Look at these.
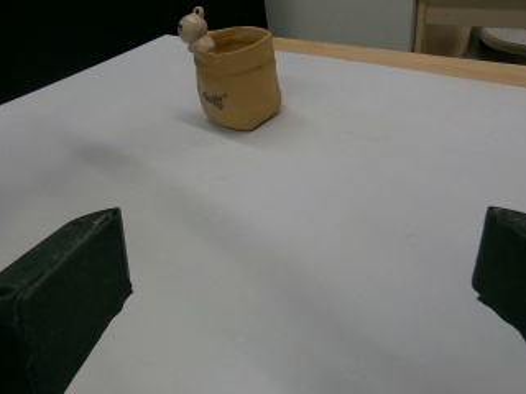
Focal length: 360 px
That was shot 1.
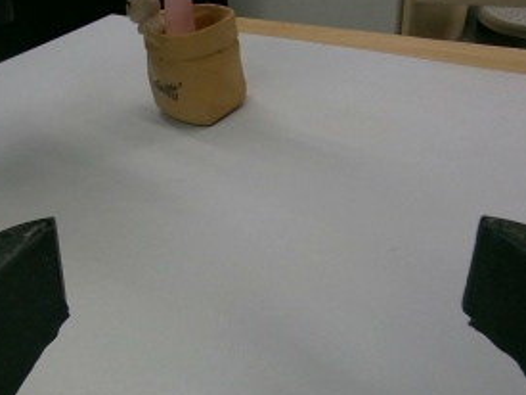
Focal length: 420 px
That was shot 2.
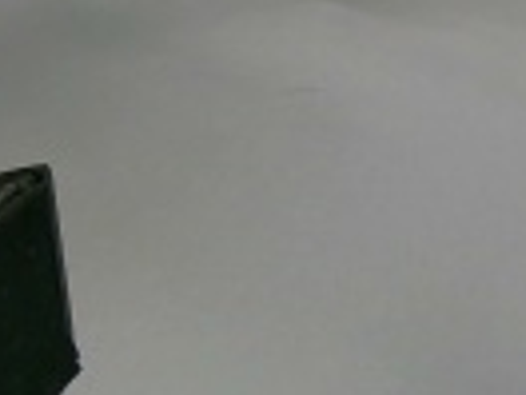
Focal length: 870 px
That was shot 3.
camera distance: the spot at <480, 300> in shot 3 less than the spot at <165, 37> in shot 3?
Yep
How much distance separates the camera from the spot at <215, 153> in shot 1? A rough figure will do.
Roughly 327 millimetres from the viewpoint.
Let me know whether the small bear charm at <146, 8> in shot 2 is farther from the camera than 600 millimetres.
Nope
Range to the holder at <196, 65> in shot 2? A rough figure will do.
Approximately 312 millimetres.
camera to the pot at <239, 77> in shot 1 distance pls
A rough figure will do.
I'd say 313 millimetres.
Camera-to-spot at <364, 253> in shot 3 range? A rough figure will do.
Approximately 234 millimetres.
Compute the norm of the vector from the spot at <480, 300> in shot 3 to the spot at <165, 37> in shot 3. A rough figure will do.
Just about 185 millimetres.
